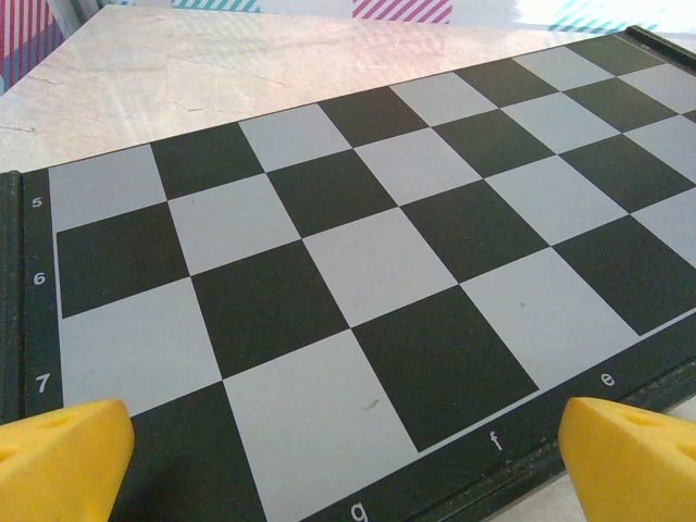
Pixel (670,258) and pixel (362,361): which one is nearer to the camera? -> pixel (362,361)
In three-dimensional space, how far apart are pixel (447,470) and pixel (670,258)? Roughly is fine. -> 11 cm
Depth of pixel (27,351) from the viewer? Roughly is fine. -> 12 cm
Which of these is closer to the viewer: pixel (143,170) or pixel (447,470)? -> pixel (447,470)
